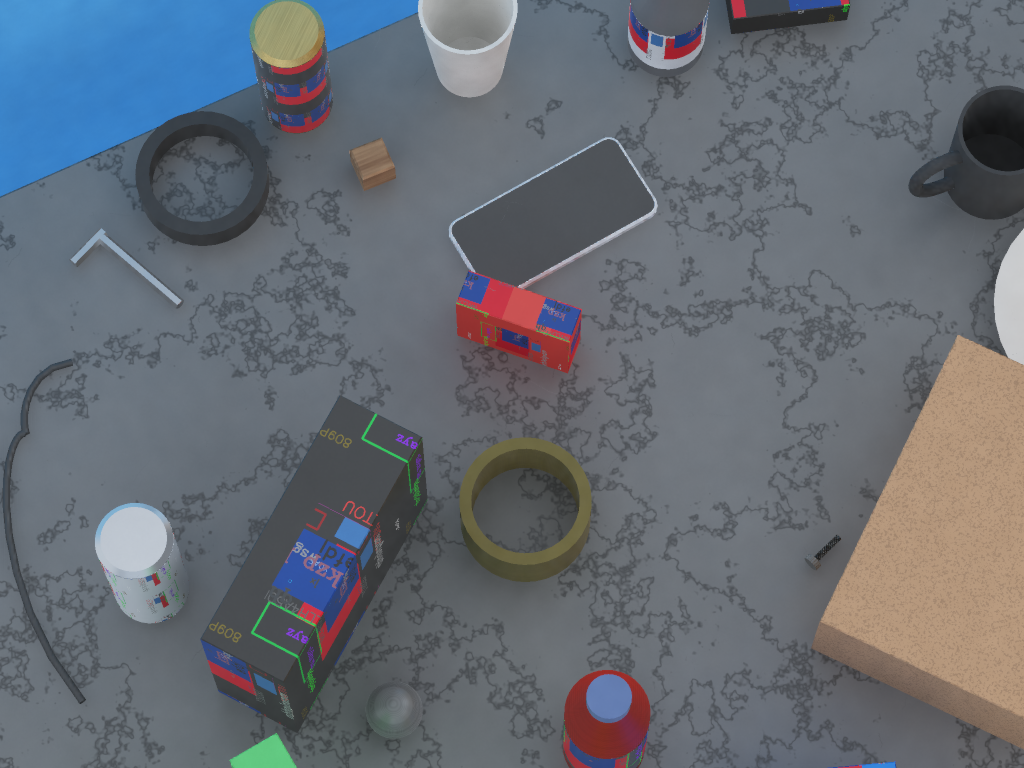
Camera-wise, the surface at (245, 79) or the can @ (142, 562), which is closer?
The can @ (142, 562).
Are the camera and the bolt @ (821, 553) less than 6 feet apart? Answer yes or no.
No.
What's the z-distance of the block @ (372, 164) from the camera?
8.7 feet.
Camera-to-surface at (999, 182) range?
8.5 feet.
